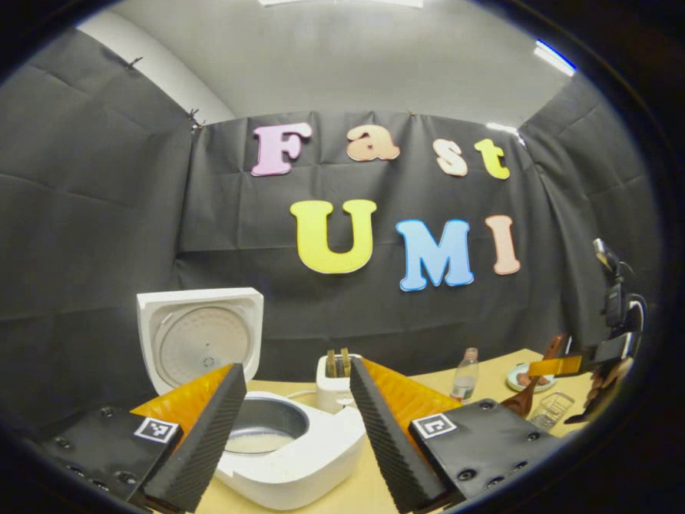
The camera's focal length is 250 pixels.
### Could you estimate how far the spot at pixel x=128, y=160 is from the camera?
approx. 60.4 cm

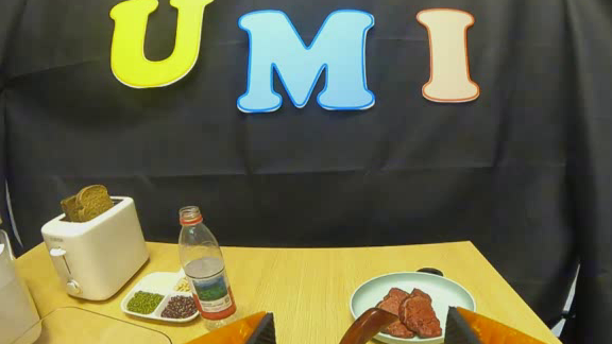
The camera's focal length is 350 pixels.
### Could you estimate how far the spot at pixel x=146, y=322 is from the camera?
approx. 49.2 cm

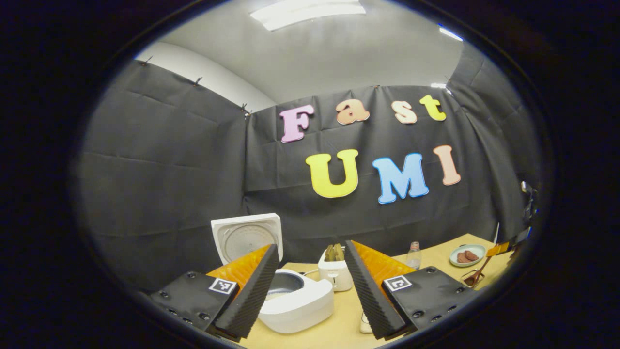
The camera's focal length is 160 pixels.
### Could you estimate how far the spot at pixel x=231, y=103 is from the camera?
approx. 117.3 cm

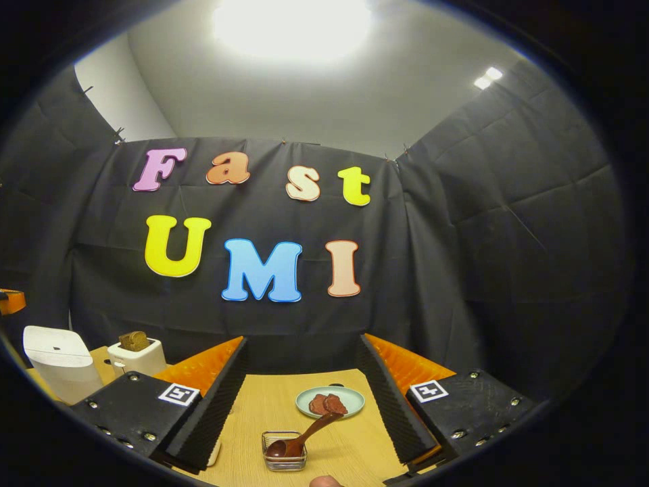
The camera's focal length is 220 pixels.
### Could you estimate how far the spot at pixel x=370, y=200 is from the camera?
approx. 130.5 cm

